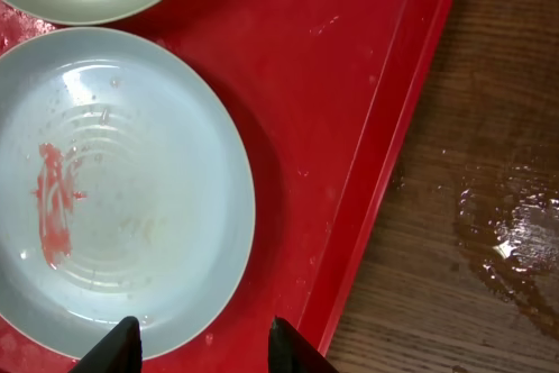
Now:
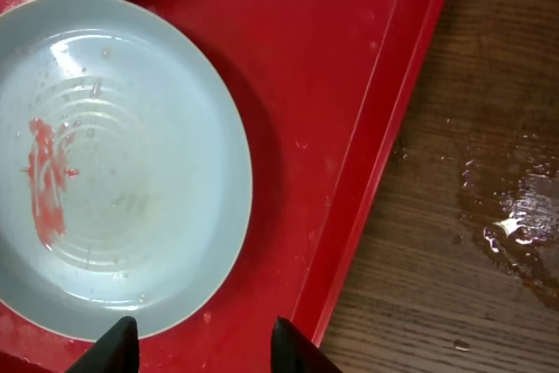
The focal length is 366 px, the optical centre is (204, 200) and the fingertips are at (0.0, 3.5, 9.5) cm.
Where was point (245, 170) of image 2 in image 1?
[248, 198]
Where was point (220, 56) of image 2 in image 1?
[225, 88]
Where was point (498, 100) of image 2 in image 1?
[492, 133]
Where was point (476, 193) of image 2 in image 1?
[472, 222]
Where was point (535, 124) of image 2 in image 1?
[527, 156]
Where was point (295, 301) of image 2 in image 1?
[296, 324]
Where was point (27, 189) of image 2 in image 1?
[35, 210]
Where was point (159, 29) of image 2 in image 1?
[166, 61]
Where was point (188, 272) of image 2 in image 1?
[190, 295]
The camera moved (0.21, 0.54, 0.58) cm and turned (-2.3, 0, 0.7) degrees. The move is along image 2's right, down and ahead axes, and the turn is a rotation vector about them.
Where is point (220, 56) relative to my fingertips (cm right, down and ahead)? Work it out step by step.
In image 1: (225, 88)
Lens distortion: small
Without the rotation = (225, 88) rotated by (2.3, 0, -0.7) degrees = (224, 71)
Shift in y = 71 - 56 = 15 px
Pixels from centre = 71 - 200 = -129 px
Depth = (focal length · move down - pixels from centre · move ahead) / shift = (366 · 0.54 - (-129) · 0.58) / 15 = (197.64 - (-74.82)) / 15 = 272.46 / 15 = 18.2 cm
Right of the camera = (x - centre x) · depth / focal length = (220 - 204) · 18.2 / 366 = 0.8 cm
Down from the camera = (y - centre y) · depth / focal length = (56 - 200) · 18.2 / 366 = -7.2 cm
From the fingertips = (right, down, depth) - fingertips = (0.8, -7.2, 18.2) - (0.0, 3.5, 9.5) = (0.8, -10.7, 8.7) cm
Would closing now pinch that exact spot? no
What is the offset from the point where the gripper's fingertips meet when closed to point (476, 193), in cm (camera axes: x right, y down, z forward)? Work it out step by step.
In image 1: (472, 222)
Lens distortion: small
Without the rotation = (472, 222) rotated by (2.3, 0, -0.7) degrees = (472, 204)
Shift in y = 204 - 193 = 11 px
Pixels from centre = 204 - 200 = 4 px
Depth = (focal length · move down - pixels from centre · move ahead) / shift = (366 · 0.54 - 4 · 0.58) / 11 = (197.64 - 2.32) / 11 = 195.32 / 11 = 17.8 cm
Right of the camera ≈ 13.4 cm
Down from the camera ≈ -0.3 cm
From the fingertips = (right, down, depth) - fingertips = (13.4, -0.3, 17.8) - (0.0, 3.5, 9.5) = (13.4, -3.8, 8.3) cm
Would closing now pinch that exact spot? no
